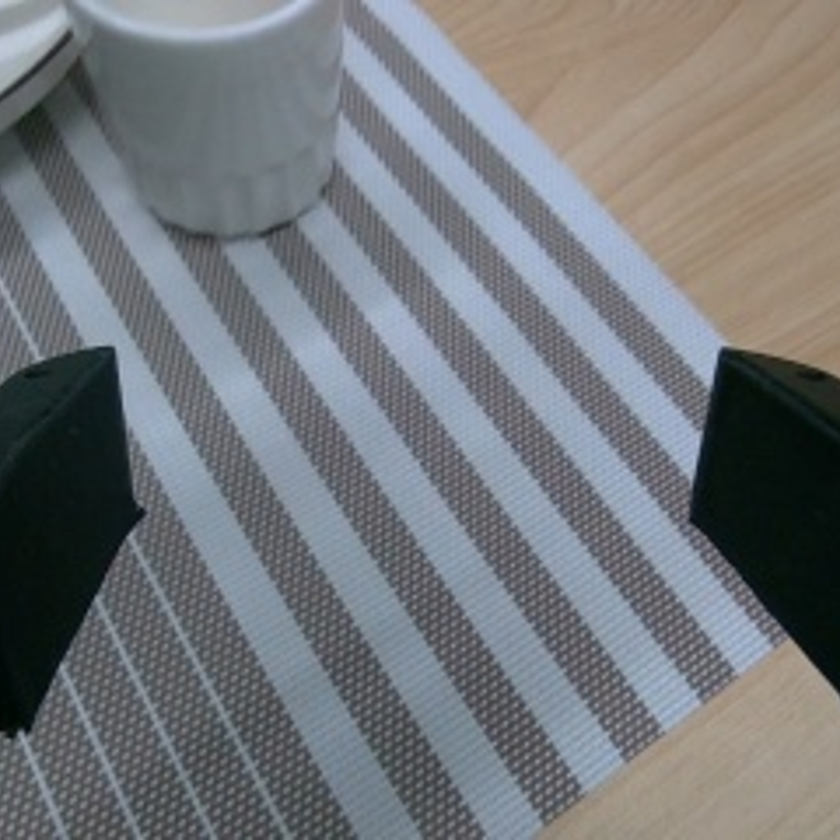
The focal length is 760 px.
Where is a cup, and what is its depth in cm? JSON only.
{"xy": [215, 71], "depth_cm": 16.1}
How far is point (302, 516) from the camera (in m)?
0.182
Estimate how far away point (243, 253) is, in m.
0.213
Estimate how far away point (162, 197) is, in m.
0.202
